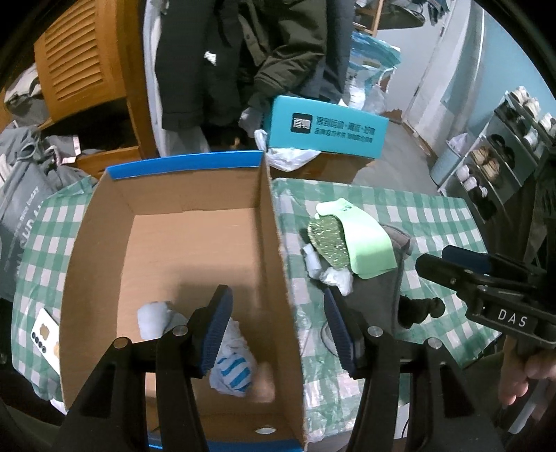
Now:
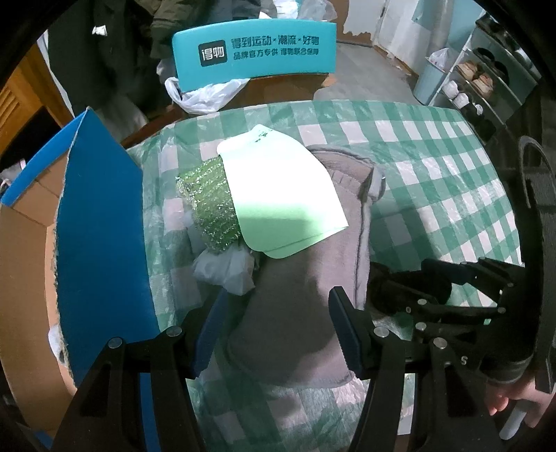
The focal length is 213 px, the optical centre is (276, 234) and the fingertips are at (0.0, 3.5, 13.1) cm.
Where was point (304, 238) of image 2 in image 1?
[379, 270]
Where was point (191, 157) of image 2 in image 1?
[300, 208]
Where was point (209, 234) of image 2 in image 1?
[332, 259]
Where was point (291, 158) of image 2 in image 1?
[371, 226]
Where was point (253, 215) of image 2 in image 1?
[356, 253]
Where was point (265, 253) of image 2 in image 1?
[358, 275]
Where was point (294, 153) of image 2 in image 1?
[372, 223]
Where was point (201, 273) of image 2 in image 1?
[331, 279]
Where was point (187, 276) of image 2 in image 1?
[303, 284]
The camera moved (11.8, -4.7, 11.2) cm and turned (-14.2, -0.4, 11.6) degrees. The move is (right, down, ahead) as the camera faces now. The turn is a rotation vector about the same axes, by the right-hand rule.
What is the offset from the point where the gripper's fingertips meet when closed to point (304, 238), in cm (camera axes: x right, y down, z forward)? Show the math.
Same point in image 1: (379, 270)
Lens distortion: too large to triangulate
Estimated depth: about 14.9 cm
Right of the camera = (x - centre x) * depth / focal length = (304 - 276) * 14.9 / 213 = 2.0 cm
Down from the camera = (y - centre y) * depth / focal length = (238 - 234) * 14.9 / 213 = 0.3 cm
From the fingertips = (right, down, depth) - fingertips = (2.0, 0.3, 14.9) - (0.0, 3.5, 13.1) = (2.0, -3.2, 1.8) cm
Between the fingers? no
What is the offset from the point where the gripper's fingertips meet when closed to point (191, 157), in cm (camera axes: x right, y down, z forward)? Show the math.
Same point in image 1: (300, 208)
Lens distortion: too large to triangulate
Estimated depth: about 21.0 cm
Right of the camera: about -9.3 cm
Down from the camera: about -8.4 cm
From the fingertips = (right, down, depth) - fingertips = (-9.3, -8.4, 21.0) - (0.0, 3.5, 13.1) = (-9.3, -11.9, 7.9) cm
Between the fingers? no
